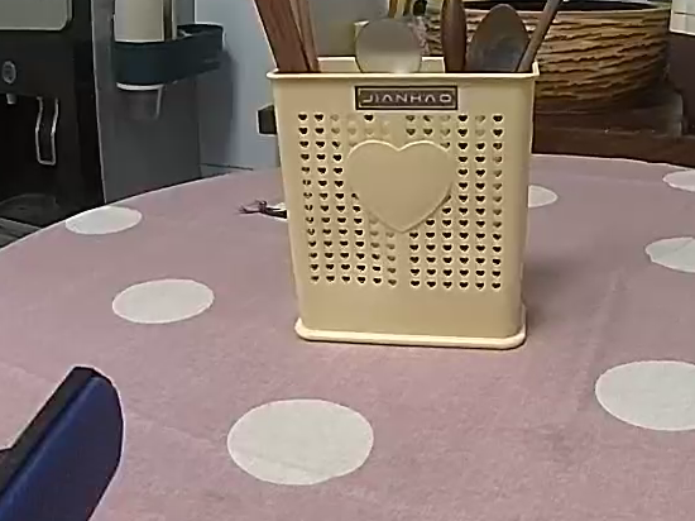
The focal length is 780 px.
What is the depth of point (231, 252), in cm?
57.9
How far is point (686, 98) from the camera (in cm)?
93.7
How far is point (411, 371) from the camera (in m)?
0.404
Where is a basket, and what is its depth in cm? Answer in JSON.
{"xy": [404, 175], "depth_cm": 40.6}
